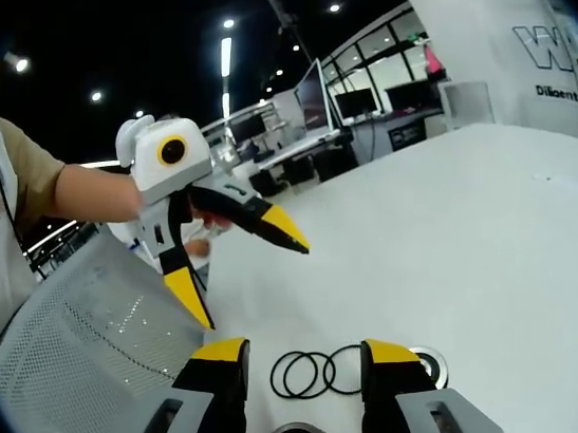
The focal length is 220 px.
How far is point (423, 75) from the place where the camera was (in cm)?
199.8

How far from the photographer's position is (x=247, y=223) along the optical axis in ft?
0.64

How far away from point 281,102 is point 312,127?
3.92 meters

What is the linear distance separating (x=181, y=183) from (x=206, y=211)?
0.04m

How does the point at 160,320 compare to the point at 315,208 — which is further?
the point at 315,208

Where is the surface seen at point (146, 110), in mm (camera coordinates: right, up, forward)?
(-2283, 1708, 2734)

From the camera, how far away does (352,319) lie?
17.7cm

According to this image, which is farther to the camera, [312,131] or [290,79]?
[290,79]

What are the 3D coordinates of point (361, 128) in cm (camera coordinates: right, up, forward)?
(61.0, 76.6, 174.2)

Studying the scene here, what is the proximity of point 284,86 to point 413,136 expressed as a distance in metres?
3.30

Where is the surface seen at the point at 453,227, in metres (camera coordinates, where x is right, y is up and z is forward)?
(0.201, -0.011, 0.220)

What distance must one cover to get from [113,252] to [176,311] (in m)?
0.12

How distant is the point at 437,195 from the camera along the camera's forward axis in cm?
29.8

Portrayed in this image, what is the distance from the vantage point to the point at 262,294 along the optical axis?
0.26m

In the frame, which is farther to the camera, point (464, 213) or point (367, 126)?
point (367, 126)

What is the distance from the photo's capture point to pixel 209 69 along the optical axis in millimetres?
2582

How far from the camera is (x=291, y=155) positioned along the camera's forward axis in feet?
2.02

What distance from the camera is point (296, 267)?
0.29 metres

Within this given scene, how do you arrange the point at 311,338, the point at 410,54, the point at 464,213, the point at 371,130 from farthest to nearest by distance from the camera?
the point at 410,54
the point at 371,130
the point at 464,213
the point at 311,338

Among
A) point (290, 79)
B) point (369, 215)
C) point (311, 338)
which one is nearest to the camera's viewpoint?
point (311, 338)

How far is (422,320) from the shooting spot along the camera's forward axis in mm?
142

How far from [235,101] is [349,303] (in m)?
4.67

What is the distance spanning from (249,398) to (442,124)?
6.415 ft
